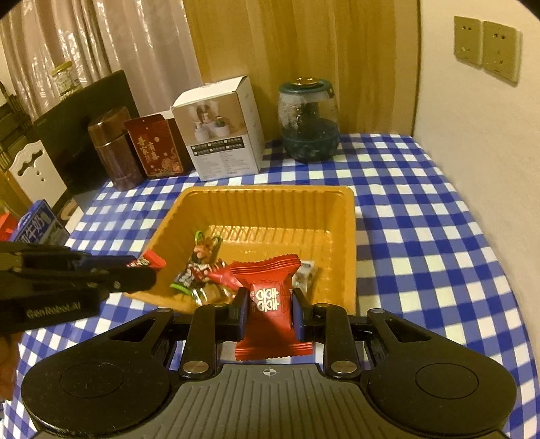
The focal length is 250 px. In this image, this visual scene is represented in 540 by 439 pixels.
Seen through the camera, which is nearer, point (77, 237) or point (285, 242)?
point (285, 242)

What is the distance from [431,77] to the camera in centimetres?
39.3

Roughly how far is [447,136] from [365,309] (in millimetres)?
404

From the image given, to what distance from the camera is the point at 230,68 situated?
46.9 centimetres

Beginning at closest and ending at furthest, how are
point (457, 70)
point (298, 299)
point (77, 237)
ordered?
point (298, 299) < point (457, 70) < point (77, 237)

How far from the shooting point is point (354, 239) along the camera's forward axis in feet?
0.921

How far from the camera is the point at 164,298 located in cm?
26.5

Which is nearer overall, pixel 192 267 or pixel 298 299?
pixel 298 299

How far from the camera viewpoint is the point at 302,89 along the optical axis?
0.410 m

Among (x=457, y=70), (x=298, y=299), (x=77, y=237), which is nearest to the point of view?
(x=298, y=299)

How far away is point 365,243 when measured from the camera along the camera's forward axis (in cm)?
35.6

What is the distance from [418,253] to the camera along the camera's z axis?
1.066ft

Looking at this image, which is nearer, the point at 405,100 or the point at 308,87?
the point at 308,87

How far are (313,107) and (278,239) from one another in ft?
0.840

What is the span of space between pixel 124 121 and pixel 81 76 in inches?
49.50

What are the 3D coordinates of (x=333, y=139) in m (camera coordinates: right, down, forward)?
(0.131, -0.191, 0.477)

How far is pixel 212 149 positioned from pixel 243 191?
160 mm

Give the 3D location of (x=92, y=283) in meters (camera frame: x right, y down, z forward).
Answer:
(-0.106, 0.030, 0.122)

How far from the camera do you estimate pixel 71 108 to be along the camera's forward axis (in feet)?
1.873

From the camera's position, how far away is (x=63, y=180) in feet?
2.555

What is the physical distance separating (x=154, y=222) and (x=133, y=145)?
221mm

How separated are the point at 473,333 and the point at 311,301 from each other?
22.7 cm

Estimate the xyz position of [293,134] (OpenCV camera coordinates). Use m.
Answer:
(0.047, -0.194, 0.469)
